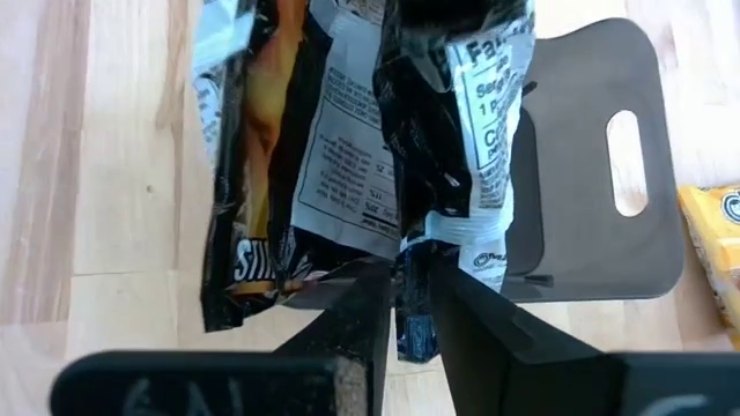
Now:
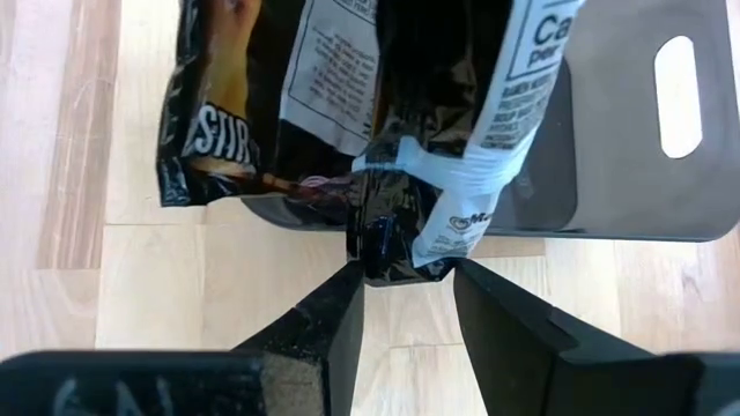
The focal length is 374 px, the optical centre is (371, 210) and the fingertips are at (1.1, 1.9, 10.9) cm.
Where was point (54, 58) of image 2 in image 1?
[16, 107]
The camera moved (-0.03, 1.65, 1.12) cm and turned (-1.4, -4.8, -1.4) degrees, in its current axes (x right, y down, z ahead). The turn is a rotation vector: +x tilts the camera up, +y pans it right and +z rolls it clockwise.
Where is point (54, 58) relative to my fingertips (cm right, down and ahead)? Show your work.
In image 1: (16, 107)
Lens distortion: small
Without the rotation = (16, 107) rotated by (1.4, 4.8, 1.4) degrees = (72, 97)
Shift in y = 97 - 58 = 39 px
Pixels from centre = 97 - 210 = -113 px
Depth = (focal length * move down - pixels from centre * move ahead) / shift = (374 * 1.65 - (-113) * 1.12) / 39 = (617.1 - (-126.56)) / 39 = 743.66 / 39 = 19.1 cm
Right of the camera ≈ -16.4 cm
Down from the camera ≈ -7.9 cm
Offset = (right, down, depth) - fingertips = (-16.4, -7.9, 19.1) - (1.1, 1.9, 10.9) = (-17.5, -9.8, 8.2) cm
Between the fingers? no
